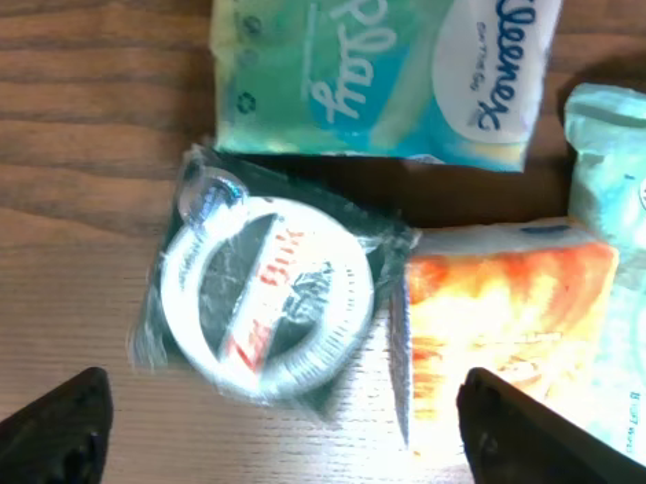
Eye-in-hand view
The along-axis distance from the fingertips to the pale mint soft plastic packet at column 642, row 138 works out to 3.5 centimetres.
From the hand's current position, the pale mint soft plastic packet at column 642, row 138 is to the right.
